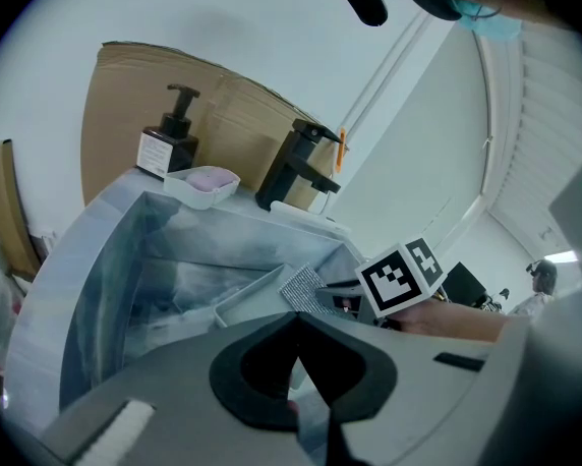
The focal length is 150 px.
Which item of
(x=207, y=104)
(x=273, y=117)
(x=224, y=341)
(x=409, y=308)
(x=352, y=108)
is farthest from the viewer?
(x=352, y=108)

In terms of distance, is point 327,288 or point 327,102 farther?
point 327,102

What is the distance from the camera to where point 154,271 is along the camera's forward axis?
206mm

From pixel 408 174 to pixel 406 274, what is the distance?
962mm

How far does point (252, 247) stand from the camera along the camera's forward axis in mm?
288

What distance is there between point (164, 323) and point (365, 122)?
58.7 centimetres

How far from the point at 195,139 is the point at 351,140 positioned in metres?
0.363

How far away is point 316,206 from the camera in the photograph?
0.460 metres

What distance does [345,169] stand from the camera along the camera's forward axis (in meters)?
0.413

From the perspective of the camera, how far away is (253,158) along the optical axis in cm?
31.3

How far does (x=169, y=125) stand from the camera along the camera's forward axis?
0.157 m

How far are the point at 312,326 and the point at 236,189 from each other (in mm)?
283

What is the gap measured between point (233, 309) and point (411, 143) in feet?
3.373

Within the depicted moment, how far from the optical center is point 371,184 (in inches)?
28.38

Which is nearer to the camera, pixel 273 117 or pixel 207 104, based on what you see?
pixel 207 104

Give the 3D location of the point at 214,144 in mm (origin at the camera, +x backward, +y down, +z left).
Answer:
(-269, -178, 154)

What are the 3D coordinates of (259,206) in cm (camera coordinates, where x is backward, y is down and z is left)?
(-28.6, -5.1, 5.9)

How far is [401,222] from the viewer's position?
110.8 centimetres

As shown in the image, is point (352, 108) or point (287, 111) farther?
point (352, 108)

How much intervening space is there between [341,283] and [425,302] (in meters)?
0.147

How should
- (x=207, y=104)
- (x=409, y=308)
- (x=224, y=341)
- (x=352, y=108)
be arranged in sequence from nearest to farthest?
(x=224, y=341)
(x=409, y=308)
(x=207, y=104)
(x=352, y=108)

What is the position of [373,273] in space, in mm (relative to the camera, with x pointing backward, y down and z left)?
(-158, 45, -94)

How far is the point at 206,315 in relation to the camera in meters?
0.203
